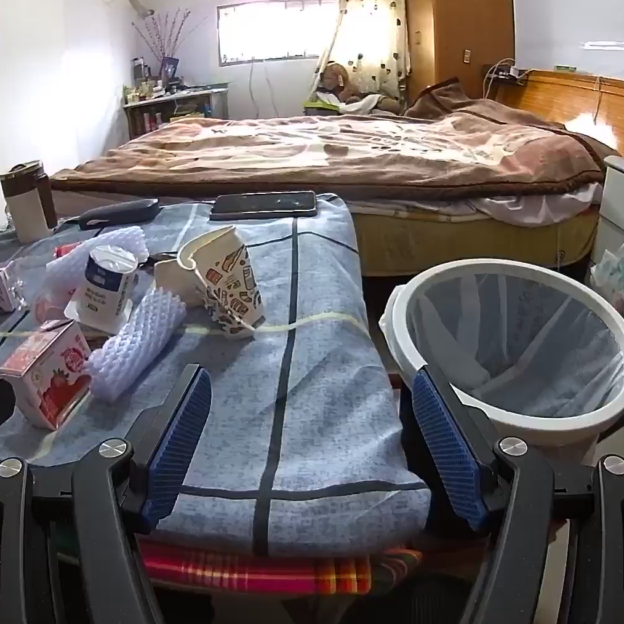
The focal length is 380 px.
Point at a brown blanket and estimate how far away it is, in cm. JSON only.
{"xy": [486, 148], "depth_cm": 123.8}
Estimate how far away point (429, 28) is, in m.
1.922
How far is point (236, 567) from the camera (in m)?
0.143
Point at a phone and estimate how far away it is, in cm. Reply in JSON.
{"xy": [260, 204], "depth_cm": 56.9}
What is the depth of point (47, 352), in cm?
21.6
